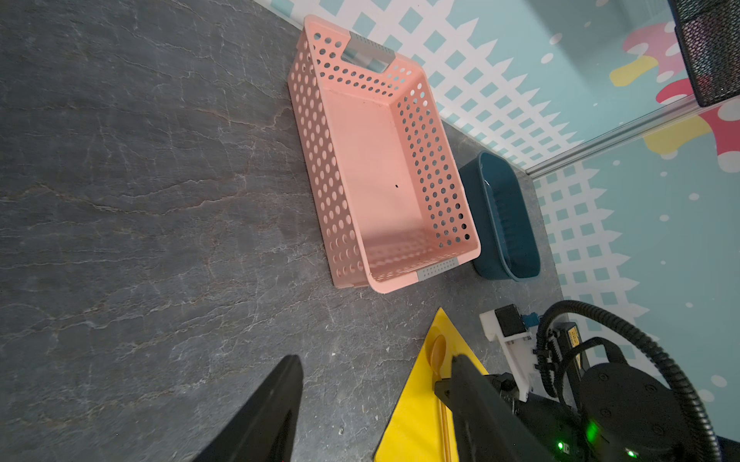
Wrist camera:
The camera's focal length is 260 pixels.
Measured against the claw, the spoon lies right.
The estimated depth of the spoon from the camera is thirty-eight centimetres.
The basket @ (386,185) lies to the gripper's right.
